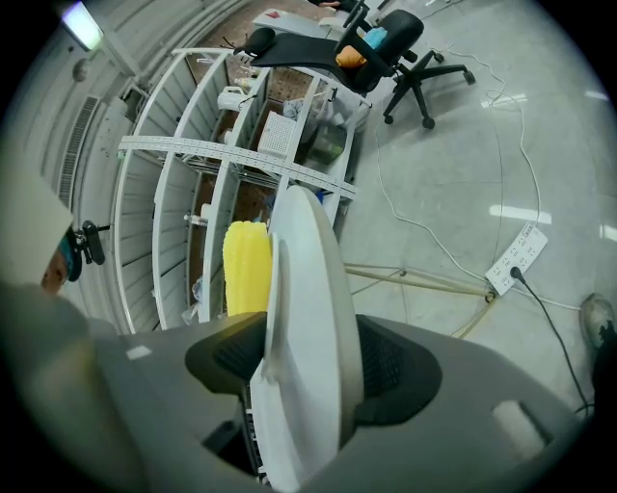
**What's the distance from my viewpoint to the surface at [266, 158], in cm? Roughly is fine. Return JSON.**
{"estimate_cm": 87}

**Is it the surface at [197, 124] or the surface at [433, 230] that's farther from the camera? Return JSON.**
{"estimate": "surface at [197, 124]"}

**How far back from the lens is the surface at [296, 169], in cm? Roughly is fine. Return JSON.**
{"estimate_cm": 94}

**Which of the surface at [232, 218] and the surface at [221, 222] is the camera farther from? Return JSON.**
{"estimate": "surface at [232, 218]"}

